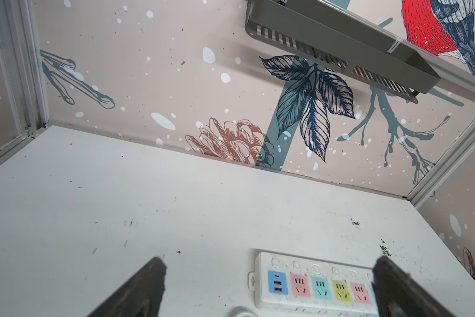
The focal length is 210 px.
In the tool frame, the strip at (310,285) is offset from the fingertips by 78 mm to the right, 289 mm down and 171 mm forward.
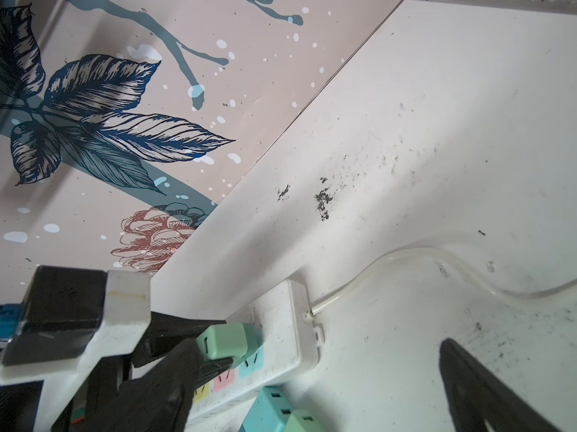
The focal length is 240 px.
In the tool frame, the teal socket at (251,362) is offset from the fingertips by 63 mm to the left, 139 mm down and 87 mm forward.
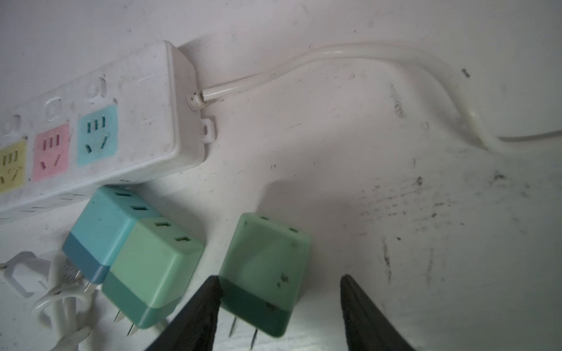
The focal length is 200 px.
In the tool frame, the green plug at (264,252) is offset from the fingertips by 7 mm to the left, 6 mm up and 12 mm forward.
